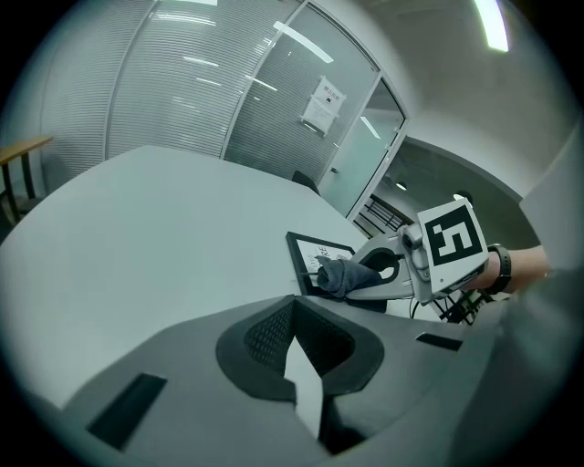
Give the depth of the surface at [188, 312] relative to the camera. (Unit: cm) -> 10.2
Give the depth of the surface at [353, 283] relative to the camera. (Unit: cm) -> 16.6
Give the depth of the surface at [277, 279] relative to the camera. (Unit: cm) -> 18.9
